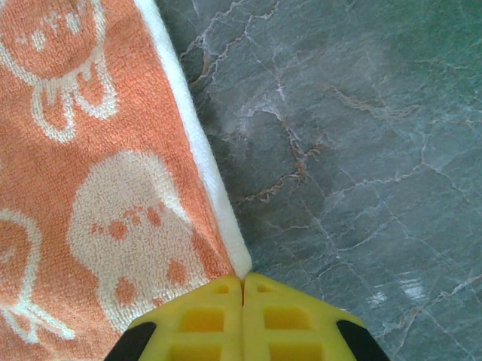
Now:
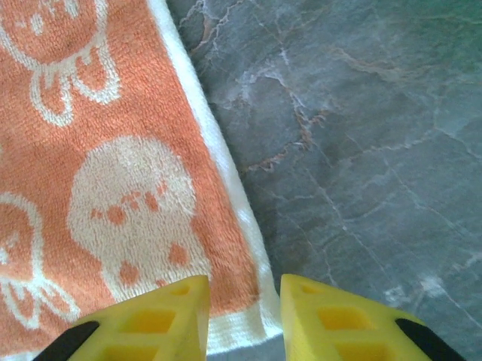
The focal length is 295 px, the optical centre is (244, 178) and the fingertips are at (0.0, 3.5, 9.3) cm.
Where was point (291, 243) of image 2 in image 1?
[286, 271]
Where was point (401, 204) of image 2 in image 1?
[391, 235]
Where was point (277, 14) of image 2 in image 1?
[274, 52]
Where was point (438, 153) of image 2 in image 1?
[426, 186]
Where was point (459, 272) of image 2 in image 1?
[446, 299]
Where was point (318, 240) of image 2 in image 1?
[312, 268]
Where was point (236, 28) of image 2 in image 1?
[234, 64]
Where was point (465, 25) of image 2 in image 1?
[449, 70]
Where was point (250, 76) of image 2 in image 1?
[248, 110]
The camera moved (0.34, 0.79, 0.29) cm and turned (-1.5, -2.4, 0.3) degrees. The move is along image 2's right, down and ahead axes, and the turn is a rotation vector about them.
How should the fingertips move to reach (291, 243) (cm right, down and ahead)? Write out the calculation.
Same point in image 1: (286, 271)
Lens distortion: small
Corrected for the turn = (286, 271) rotated by (1.5, 2.4, -0.3) degrees = (299, 263)
Disparity in y = 263 - 243 = 20 px
Pixels from centre = 263 - 178 = 85 px
Depth = (focal length * move down - pixels from centre * move ahead) / disparity = (295 * 0.79 - 85 * 0.29) / 20 = (233.05 - 24.65) / 20 = 208.4 / 20 = 10.4 cm
Right of the camera = (x - centre x) * depth / focal length = (291 - 244) * 10.4 / 295 = 1.7 cm
Down from the camera = (y - centre y) * depth / focal length = (243 - 178) * 10.4 / 295 = 2.3 cm
Offset = (right, down, depth) - fingertips = (1.7, 2.3, 10.4) - (0.0, 3.5, 9.3) = (1.7, -1.2, 1.1) cm
Between the fingers? maybe
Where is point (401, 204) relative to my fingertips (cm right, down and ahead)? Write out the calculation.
Same point in image 1: (391, 235)
Lens distortion: small
Corrected for the turn = (391, 235) rotated by (1.5, 2.4, -0.3) degrees = (406, 227)
Disparity in y = 227 - 204 = 23 px
Pixels from centre = 227 - 178 = 49 px
Depth = (focal length * move down - pixels from centre * move ahead) / disparity = (295 * 0.79 - 49 * 0.29) / 23 = (233.05 - 14.21) / 23 = 218.84 / 23 = 9.5 cm
Right of the camera = (x - centre x) * depth / focal length = (401 - 244) * 9.5 / 295 = 5.1 cm
Down from the camera = (y - centre y) * depth / focal length = (204 - 178) * 9.5 / 295 = 0.8 cm
Offset = (right, down, depth) - fingertips = (5.1, 0.8, 9.5) - (0.0, 3.5, 9.3) = (5.1, -2.7, 0.2) cm
Between the fingers? no
